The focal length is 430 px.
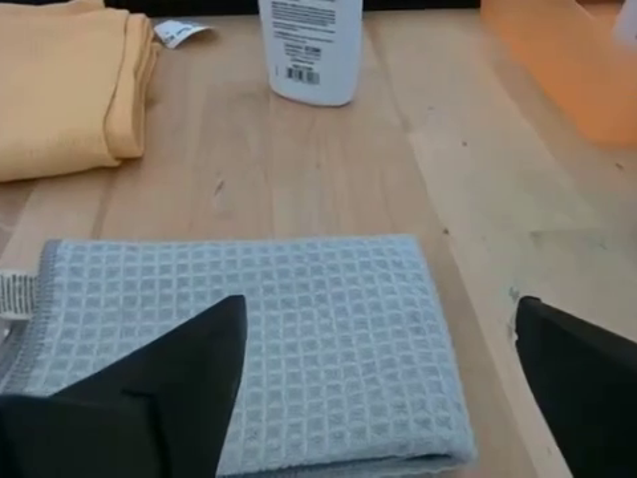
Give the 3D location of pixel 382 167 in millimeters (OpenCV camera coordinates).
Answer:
(41, -45, 274)

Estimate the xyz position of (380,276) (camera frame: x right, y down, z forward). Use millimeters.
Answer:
(28, 17, 189)

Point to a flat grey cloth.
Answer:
[255, 337]

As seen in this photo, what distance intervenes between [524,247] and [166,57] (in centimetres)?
32.2

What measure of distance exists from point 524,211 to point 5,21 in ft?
1.306

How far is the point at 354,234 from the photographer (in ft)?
0.777

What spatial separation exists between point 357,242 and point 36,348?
0.445 feet

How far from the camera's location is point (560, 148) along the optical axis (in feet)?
0.938

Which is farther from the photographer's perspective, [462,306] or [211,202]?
[211,202]

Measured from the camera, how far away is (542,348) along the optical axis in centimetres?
9.0

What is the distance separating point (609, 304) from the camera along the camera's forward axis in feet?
0.667

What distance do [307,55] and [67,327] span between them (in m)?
0.220

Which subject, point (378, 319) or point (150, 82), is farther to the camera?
point (150, 82)

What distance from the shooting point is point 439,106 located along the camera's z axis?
0.320 metres

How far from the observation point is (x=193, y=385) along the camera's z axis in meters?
0.074

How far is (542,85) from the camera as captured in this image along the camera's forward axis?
335 mm

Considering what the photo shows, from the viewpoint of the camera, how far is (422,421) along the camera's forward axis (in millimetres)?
145

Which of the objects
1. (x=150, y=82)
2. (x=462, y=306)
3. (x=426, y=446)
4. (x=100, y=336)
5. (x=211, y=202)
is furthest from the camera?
(x=150, y=82)
